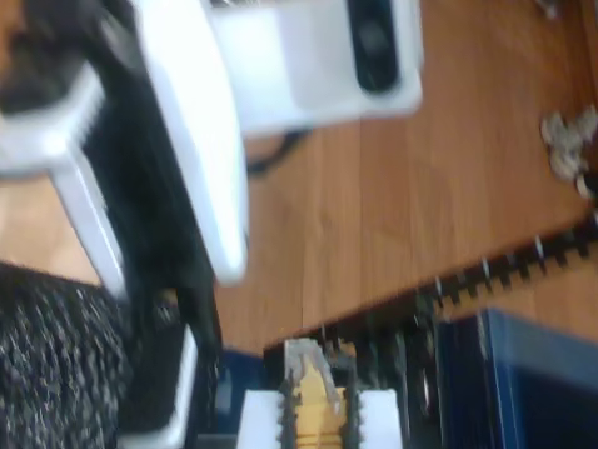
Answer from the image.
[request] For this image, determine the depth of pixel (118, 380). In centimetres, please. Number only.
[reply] 56
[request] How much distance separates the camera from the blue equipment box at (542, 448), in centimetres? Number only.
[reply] 50
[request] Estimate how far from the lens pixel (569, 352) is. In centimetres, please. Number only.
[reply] 56
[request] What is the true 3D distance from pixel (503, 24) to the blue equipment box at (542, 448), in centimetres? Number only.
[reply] 304
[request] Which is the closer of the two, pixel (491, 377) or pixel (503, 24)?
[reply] pixel (491, 377)
